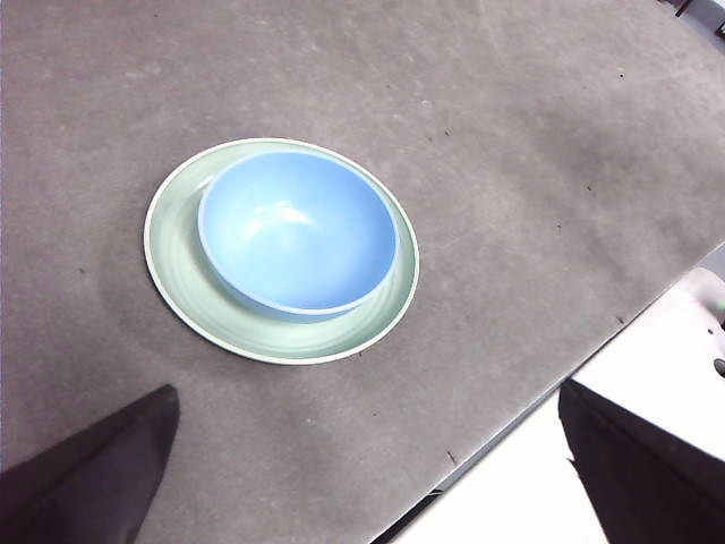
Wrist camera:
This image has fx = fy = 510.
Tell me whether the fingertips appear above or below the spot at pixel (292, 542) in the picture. above
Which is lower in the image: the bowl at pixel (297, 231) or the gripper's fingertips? the gripper's fingertips
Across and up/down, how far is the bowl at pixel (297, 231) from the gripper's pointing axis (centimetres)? 6.0 cm left, then 4.2 cm down
